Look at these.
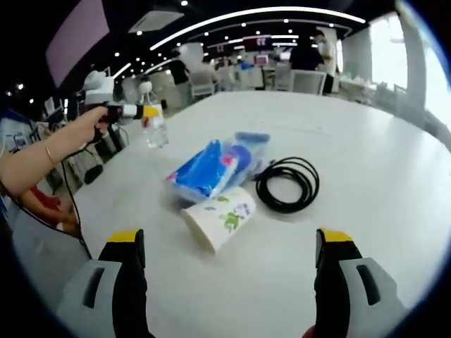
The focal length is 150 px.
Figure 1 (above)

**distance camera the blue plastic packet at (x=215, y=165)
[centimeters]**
27.3

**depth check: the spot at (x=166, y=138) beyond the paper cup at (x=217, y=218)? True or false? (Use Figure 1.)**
true

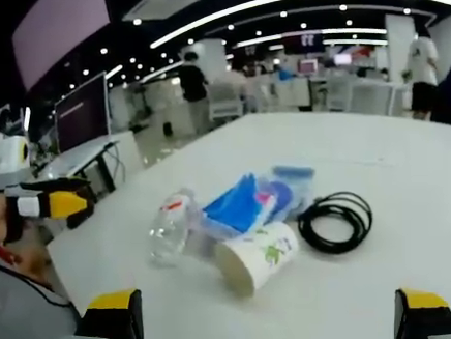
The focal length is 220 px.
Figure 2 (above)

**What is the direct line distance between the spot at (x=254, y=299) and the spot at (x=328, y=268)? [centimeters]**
9.7

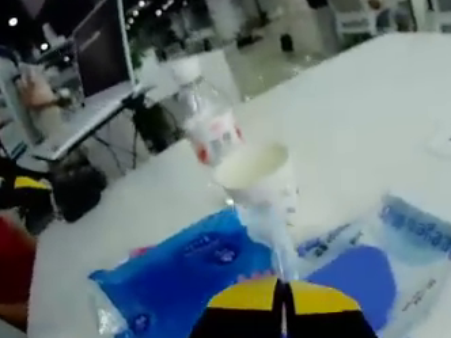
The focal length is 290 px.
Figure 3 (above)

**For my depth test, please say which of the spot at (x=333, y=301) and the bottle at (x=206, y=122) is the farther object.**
bottle at (x=206, y=122)

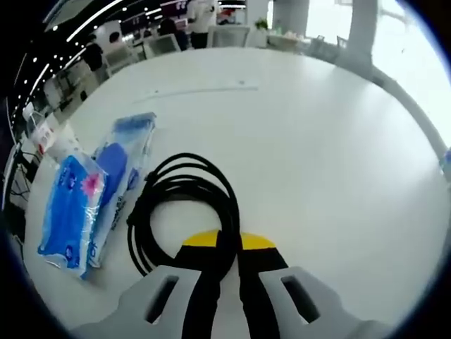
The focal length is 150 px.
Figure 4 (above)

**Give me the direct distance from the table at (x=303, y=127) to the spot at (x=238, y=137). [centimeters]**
10.3

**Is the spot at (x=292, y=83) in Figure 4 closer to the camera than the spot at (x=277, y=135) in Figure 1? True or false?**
true

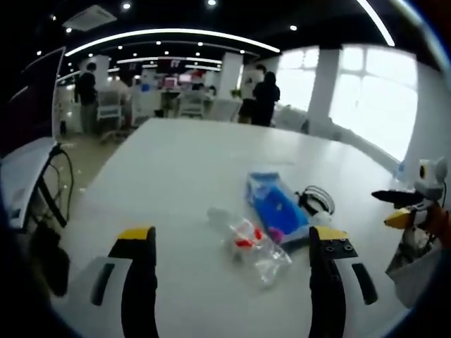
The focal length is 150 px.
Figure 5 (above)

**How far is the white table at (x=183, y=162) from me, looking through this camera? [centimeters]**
46.0

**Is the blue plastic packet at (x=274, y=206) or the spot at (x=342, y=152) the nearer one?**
blue plastic packet at (x=274, y=206)

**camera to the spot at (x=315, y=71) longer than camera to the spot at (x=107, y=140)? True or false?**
true

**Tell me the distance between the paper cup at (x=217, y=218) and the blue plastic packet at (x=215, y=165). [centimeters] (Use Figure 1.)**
13.1

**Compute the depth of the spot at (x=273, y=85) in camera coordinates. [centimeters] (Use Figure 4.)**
28.8

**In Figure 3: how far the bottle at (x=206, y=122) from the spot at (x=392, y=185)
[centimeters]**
20.2

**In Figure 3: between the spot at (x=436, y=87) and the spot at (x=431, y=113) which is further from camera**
spot at (x=436, y=87)

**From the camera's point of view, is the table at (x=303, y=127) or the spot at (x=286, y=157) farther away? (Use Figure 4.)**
table at (x=303, y=127)

